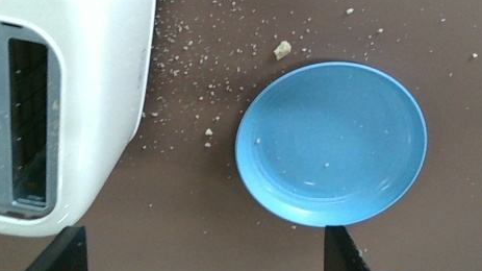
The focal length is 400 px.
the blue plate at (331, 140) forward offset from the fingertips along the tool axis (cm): 27.3
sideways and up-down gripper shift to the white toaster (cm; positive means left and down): [11.4, -9.1]
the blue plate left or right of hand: right
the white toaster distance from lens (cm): 23.9
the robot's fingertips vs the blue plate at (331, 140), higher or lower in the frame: lower
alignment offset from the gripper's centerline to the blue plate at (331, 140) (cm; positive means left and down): [-11.7, 2.5]
